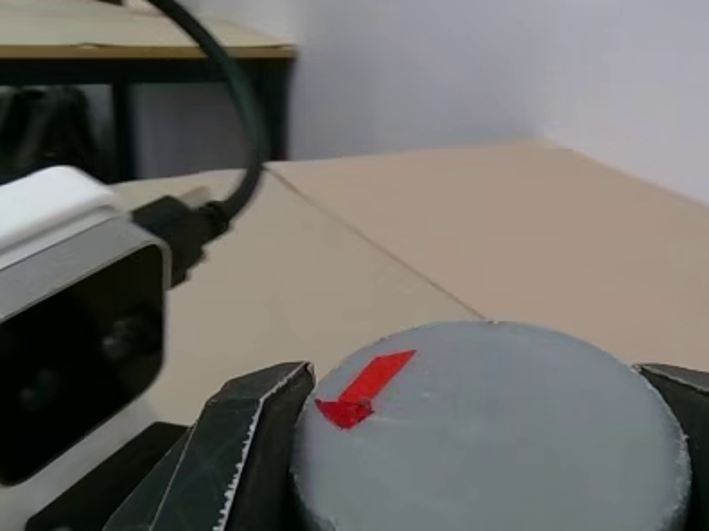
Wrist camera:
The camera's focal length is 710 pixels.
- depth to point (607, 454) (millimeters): 75
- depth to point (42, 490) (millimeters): 145
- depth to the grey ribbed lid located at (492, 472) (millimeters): 74
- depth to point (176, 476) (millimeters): 68
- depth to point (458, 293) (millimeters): 505
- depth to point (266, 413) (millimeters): 79
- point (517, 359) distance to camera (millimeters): 90
